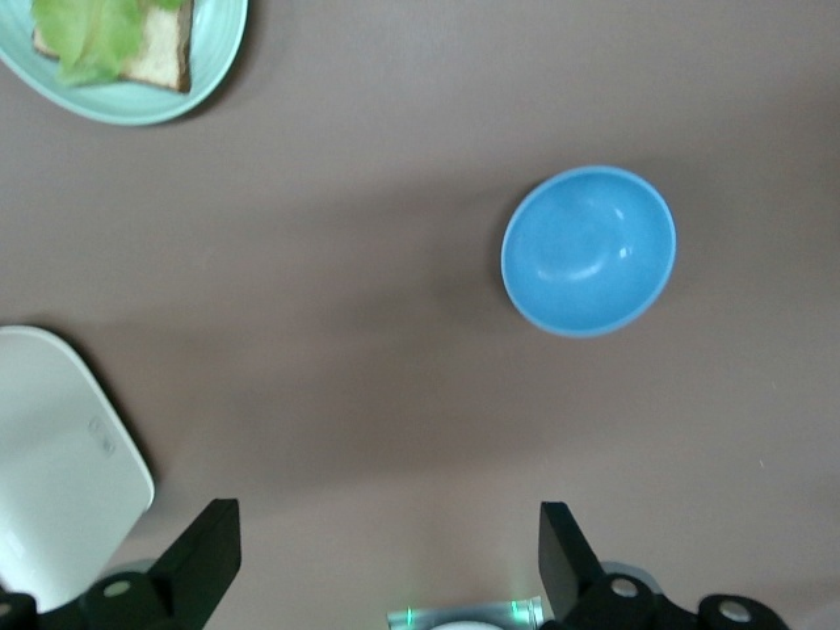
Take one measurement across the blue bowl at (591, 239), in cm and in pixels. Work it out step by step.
Real span ≈ 13.2 cm
Edge pixels: (502, 251), (675, 251)
Span in the image = 675 - 502 = 173 px
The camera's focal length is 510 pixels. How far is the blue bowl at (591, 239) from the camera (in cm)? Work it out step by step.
Depth = focal length · real span / span in the image = 510 · 13.2 / 173 = 38.9 cm
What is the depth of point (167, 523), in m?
0.577
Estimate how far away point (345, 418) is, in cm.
51.4
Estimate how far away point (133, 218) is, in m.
0.432
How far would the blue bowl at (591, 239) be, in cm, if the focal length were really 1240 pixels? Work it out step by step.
Depth = focal length · real span / span in the image = 1240 · 13.2 / 173 = 94.6 cm
